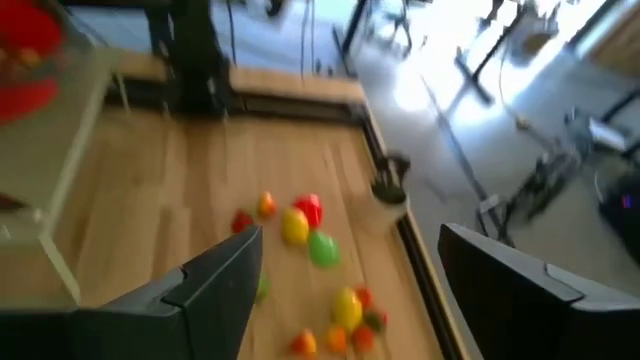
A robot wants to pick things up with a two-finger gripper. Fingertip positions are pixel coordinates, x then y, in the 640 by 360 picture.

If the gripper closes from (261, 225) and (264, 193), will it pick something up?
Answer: Yes

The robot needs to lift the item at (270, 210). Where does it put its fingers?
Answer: [[262, 227], [263, 190]]

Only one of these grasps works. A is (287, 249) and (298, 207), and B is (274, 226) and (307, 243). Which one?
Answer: B

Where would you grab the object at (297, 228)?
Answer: [[277, 215], [308, 246]]

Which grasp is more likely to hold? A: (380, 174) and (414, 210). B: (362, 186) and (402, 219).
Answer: B

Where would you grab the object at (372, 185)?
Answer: [[361, 188], [406, 215]]

